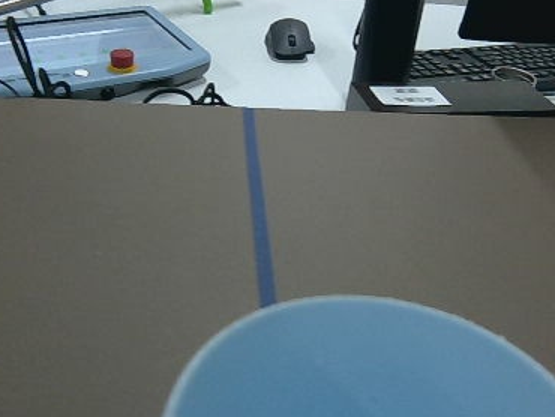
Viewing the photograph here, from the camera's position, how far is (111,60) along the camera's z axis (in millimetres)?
812

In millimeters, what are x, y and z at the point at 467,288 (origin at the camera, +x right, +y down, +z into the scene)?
(119, 50, 435)

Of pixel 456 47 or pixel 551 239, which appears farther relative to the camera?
pixel 456 47

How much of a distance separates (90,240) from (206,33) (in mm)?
664

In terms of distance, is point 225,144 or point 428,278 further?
point 225,144

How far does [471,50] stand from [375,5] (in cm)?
30.8

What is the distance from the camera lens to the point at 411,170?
0.554m

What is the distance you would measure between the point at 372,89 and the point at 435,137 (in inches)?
6.72

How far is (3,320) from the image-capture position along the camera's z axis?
37.5 cm

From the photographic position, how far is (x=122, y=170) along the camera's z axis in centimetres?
51.2

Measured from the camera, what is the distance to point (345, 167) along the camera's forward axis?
545 millimetres

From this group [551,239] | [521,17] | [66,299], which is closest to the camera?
[66,299]

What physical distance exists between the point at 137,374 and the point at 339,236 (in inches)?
6.80

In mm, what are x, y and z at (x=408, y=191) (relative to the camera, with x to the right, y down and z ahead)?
(100, -13, 524)

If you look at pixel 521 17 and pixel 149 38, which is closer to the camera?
pixel 521 17

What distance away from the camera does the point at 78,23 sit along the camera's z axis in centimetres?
94.3

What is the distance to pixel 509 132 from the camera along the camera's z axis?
0.624 meters

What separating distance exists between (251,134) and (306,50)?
45.3 centimetres

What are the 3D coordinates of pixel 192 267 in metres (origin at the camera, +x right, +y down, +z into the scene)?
(-0.052, 0.036, 0.426)

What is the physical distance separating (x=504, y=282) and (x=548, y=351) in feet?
0.196

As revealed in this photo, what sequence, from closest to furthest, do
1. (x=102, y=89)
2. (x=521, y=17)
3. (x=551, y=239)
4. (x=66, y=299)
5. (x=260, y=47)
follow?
1. (x=66, y=299)
2. (x=551, y=239)
3. (x=521, y=17)
4. (x=102, y=89)
5. (x=260, y=47)

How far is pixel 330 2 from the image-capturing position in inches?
48.21

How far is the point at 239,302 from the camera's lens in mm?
405
